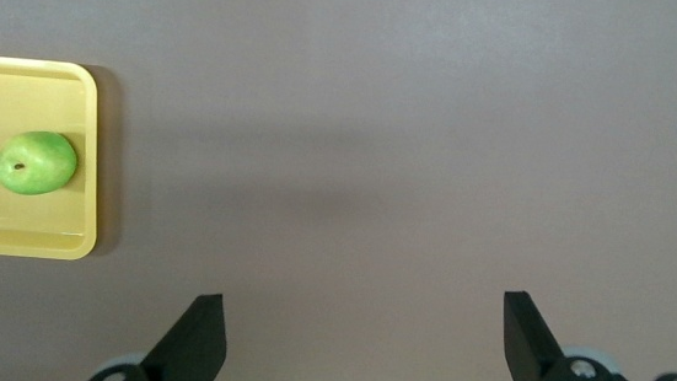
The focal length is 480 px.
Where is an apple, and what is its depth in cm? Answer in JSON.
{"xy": [38, 162], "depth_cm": 57.3}
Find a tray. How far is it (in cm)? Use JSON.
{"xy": [89, 165], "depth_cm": 61.2}
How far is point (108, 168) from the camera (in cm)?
64.6
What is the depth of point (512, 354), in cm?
13.5
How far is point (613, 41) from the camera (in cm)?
62.4
